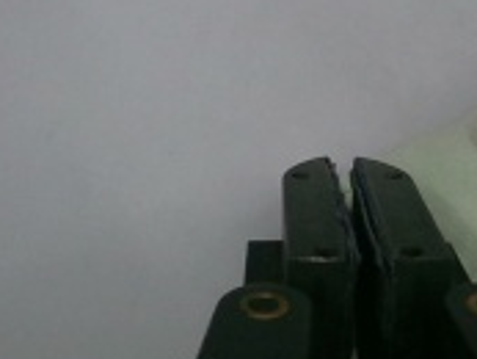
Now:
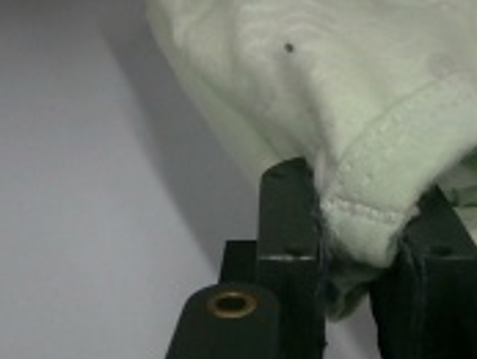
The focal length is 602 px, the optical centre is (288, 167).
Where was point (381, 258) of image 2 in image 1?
on the gripper
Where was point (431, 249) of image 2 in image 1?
on the gripper
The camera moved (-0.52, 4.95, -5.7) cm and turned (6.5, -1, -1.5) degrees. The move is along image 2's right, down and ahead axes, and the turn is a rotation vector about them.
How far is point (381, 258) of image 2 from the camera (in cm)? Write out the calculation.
In image 1: it moves with the camera, so can't triangulate
Estimated depth ≈ 8.7 cm
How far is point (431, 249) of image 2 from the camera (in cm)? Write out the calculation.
In image 1: it moves with the camera, so can't triangulate
Estimated depth ≈ 7.7 cm
